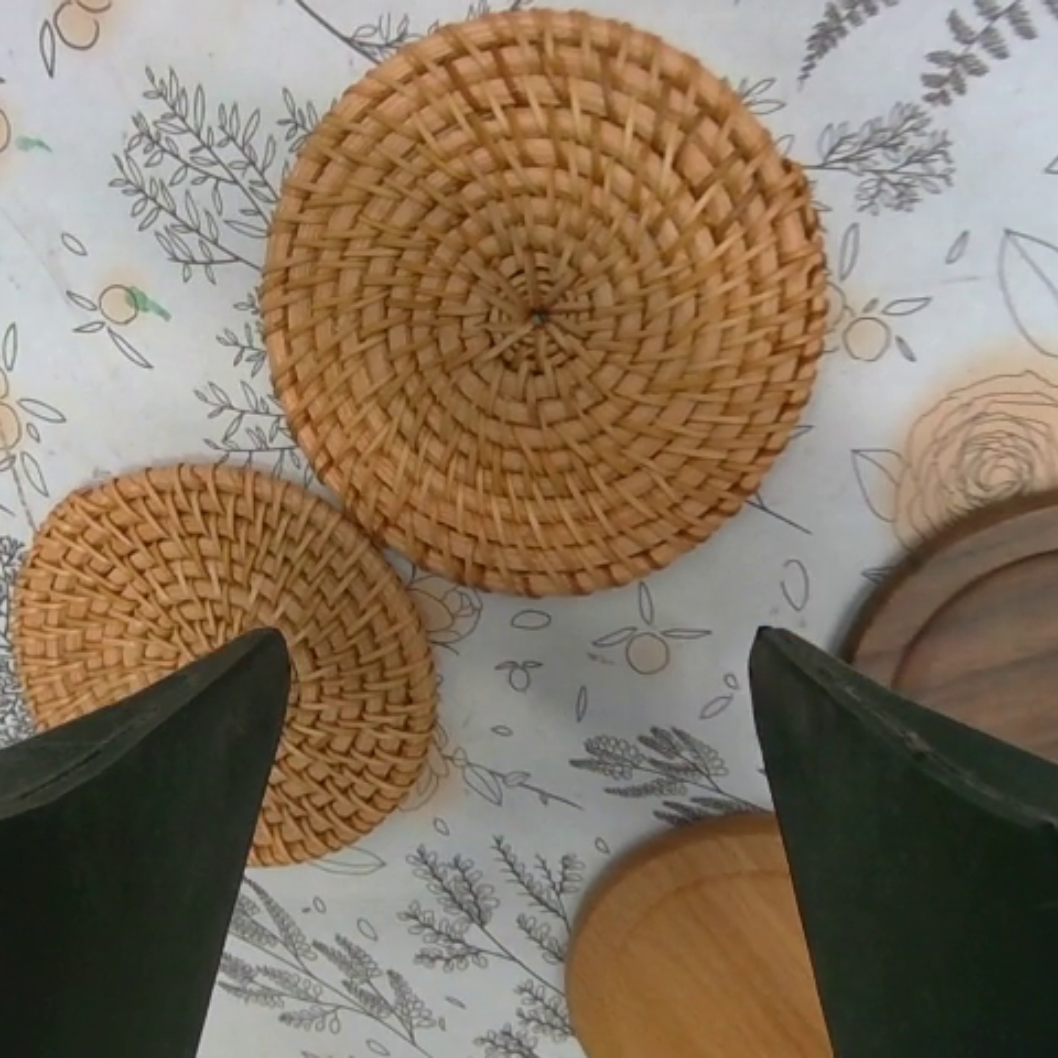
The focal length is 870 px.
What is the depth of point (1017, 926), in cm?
7.0
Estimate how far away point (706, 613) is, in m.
0.180
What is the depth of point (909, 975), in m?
0.089
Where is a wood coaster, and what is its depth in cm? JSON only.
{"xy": [688, 957], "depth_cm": 19.7}
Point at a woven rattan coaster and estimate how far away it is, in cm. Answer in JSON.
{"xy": [541, 296], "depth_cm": 16.3}
